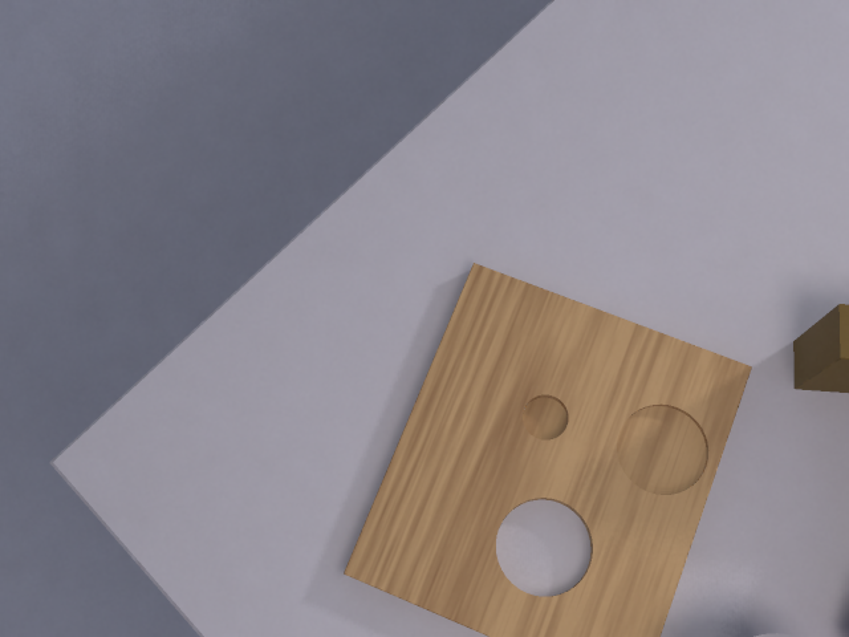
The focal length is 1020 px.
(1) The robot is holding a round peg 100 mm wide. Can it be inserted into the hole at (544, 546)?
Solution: no
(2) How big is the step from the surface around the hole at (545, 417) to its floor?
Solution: approximately 7 mm
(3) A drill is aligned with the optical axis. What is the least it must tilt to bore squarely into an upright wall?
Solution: approximately 74°
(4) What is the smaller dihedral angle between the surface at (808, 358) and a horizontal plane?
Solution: approximately 90°
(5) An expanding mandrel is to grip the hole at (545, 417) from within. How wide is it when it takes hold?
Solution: approximately 24 mm
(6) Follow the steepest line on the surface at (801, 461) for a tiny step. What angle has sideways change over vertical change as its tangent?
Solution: approximately 90°
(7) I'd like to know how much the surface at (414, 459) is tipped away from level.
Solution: approximately 0°
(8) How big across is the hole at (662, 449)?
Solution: approximately 46 mm
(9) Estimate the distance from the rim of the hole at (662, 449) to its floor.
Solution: approximately 5 mm
